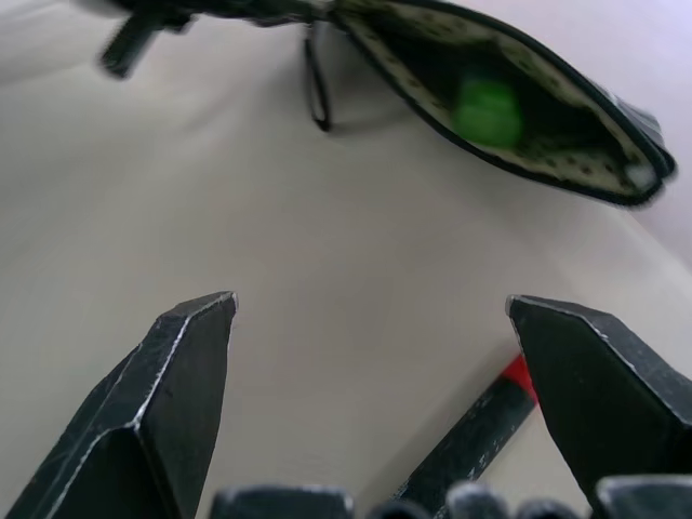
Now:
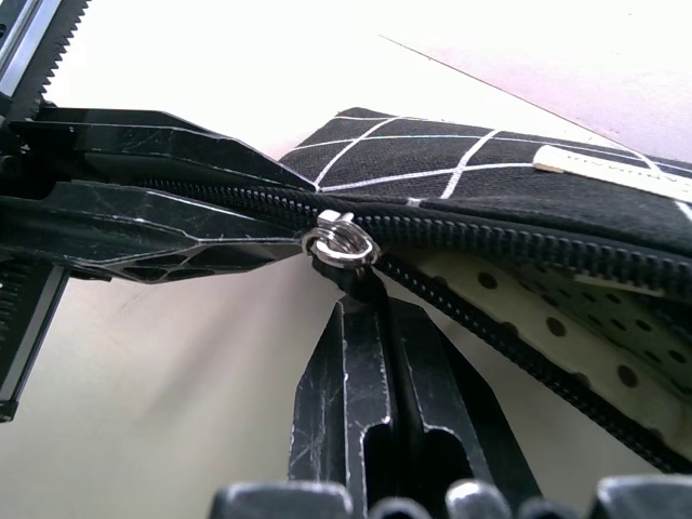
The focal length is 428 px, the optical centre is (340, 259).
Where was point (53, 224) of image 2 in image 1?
out of view
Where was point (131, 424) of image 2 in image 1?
[129, 168]
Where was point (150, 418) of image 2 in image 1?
[143, 167]
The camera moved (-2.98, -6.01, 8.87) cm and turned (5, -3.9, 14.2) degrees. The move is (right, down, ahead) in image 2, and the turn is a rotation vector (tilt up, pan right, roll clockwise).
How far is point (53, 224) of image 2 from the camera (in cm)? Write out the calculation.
Same point in image 1: out of view, so can't triangulate
Depth by eye ≈ 8.4 cm
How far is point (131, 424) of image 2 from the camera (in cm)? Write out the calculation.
Same point in image 1: (129, 168)
Lens distortion: small
Without the rotation = (129, 168) rotated by (-5, 3.9, -14.2) degrees = (155, 257)
Shift in y = 257 − 424 = -167 px
Pixels from centre = 257 − 259 = -2 px
Depth = (focal length × move down − pixels from centre × move ahead) ÷ shift = (428 × (-6.01) − (-2) × 8.87) ÷ (-167) = (-2572.28 − (-17.74)) ÷ (-167) = -2554.54 ÷ (-167) = 15.3 cm
